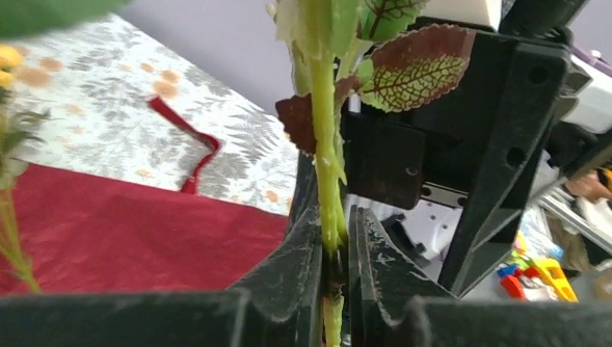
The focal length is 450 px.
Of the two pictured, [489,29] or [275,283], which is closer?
[275,283]

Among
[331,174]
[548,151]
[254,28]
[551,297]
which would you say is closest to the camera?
[331,174]

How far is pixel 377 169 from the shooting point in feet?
0.769

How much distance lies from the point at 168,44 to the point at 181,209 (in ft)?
1.288

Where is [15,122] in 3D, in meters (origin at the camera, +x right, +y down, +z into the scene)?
(-0.347, -0.062, 0.566)

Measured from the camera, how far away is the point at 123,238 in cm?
53.6

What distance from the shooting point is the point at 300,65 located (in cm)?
9.7

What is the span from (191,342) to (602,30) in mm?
833

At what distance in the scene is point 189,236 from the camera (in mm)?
583

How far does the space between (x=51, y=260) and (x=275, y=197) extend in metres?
0.318

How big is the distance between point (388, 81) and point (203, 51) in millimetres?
799

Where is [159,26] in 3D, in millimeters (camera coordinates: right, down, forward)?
(-266, -270, 838)

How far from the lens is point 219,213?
63.0 centimetres

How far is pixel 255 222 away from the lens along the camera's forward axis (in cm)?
65.1

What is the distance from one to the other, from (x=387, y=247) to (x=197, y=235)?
0.515 metres

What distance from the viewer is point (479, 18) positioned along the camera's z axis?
192 mm

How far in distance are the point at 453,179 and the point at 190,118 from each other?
57.7 centimetres

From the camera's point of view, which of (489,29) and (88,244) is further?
(88,244)

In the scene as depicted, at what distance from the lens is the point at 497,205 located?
0.175 m

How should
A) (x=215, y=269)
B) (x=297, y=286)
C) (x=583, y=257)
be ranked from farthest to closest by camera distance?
(x=583, y=257), (x=215, y=269), (x=297, y=286)

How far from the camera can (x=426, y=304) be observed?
33 mm

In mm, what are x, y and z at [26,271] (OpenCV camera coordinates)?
(-267, 94, 457)

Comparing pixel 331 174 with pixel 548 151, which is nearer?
pixel 331 174
